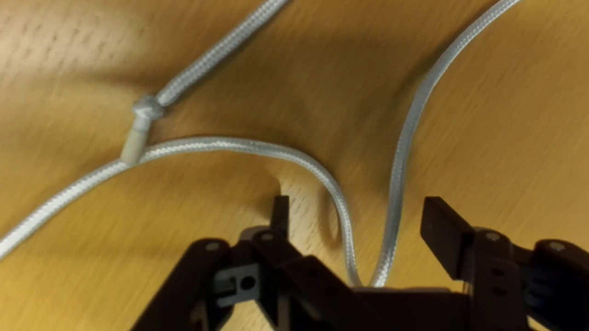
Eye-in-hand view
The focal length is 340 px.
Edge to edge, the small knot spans 10 mm.
